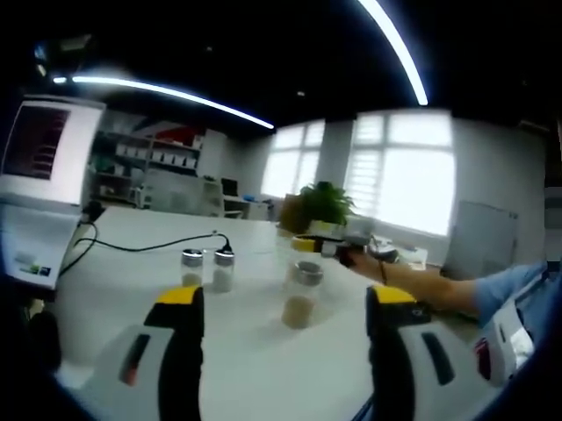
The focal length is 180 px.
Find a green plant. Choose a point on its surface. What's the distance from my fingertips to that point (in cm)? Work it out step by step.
Where the fingertips would meet: at (282, 278), depth ≈ 12.4 cm
Green plant: at (327, 203), depth ≈ 109.1 cm
Ahead = object depth − fingertip depth = 109.1 − 12.4 = 96.7 cm
Right of the fingertips ≈ 25.3 cm
Down from the fingertips ≈ -7.7 cm
Distance = √(ahead² + right² + down²) = √(96.7² + 25.3² + (-7.7)²) = 100.3 cm
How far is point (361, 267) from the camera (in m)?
0.402
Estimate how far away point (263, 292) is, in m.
0.410
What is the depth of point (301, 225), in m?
1.190
